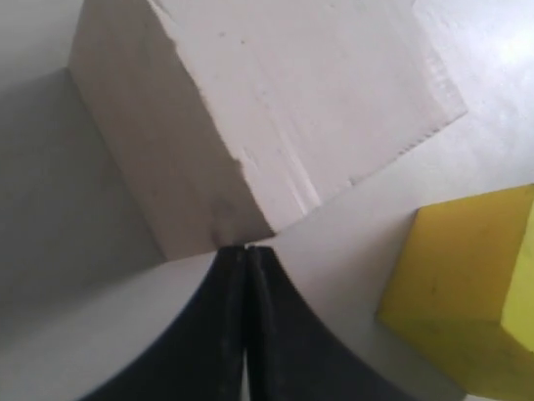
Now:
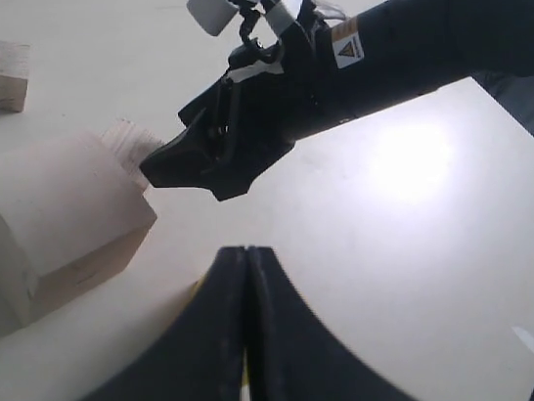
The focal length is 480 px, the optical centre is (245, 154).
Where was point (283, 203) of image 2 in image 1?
[529, 98]
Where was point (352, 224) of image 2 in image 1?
out of view
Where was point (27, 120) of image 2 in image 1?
out of view
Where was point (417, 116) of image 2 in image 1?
out of view
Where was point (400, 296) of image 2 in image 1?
out of view
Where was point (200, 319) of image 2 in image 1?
on the gripper
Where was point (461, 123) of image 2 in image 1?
out of view
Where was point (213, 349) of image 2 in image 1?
on the gripper
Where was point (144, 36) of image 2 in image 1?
out of view
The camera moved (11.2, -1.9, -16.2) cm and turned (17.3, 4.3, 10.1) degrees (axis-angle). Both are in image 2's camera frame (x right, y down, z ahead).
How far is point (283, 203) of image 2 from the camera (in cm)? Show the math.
Same point in image 1: (529, 98)
Lens distortion: small
Corrected for the turn = (529, 98) rotated by (-17.3, -4.3, -10.1) degrees = (480, 199)
Disparity in x = 480 - 283 = 197 px
Pixels from centre = 480 - 245 = 235 px
Depth = (focal length · move right - pixels from centre · move ahead) / disparity = (480 · 11.2 - 235 · (-16.2)) / 197 = (5376 - (-3807)) / 197 = 9183 / 197 = 46.6 cm
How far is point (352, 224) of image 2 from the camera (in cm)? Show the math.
Same point in image 1: out of view, so can't triangulate
Estimated depth ≈ 49.4 cm
